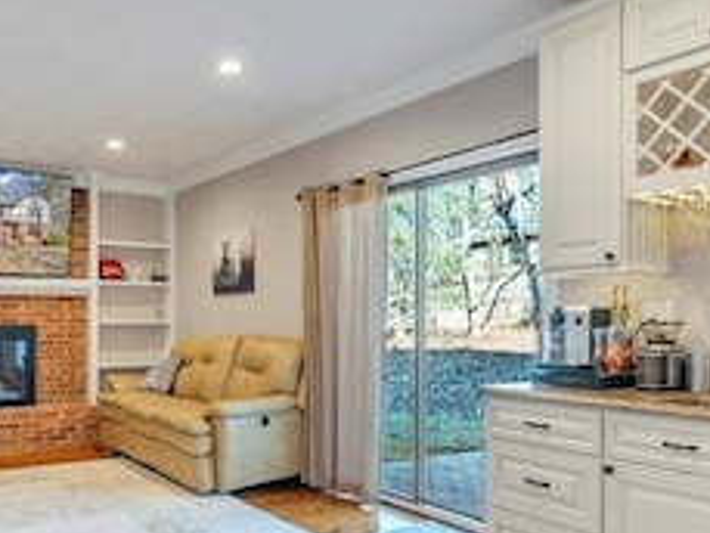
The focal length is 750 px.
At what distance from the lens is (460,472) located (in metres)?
4.47

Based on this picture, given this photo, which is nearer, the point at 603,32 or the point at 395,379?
the point at 603,32

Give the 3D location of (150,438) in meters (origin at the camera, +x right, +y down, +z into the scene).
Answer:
(-1.55, 1.29, 5.30)

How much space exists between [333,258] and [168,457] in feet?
5.91

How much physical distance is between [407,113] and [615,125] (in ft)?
5.56

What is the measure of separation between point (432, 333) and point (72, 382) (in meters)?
3.56

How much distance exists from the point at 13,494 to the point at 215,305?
94.9 inches

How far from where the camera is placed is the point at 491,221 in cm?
438

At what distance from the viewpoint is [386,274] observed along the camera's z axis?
15.5ft

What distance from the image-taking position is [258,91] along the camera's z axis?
461 centimetres

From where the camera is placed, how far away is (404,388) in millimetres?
4755

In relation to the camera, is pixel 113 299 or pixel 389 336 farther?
pixel 113 299

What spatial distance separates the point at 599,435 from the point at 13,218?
519 centimetres

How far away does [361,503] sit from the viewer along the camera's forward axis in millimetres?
4574

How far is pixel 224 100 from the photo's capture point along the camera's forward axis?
15.7ft

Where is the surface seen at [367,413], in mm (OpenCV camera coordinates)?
(36, 931, 4620)

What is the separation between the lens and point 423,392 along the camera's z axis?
4645mm

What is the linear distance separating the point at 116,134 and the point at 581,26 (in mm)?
3497

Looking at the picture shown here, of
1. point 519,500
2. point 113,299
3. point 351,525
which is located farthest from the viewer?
point 113,299

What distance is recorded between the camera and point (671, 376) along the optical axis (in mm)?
2979

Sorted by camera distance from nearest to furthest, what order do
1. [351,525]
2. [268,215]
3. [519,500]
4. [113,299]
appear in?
[519,500] → [351,525] → [268,215] → [113,299]

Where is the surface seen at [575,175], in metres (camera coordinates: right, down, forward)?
(0.83, -0.34, 3.19)

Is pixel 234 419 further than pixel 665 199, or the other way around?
pixel 234 419
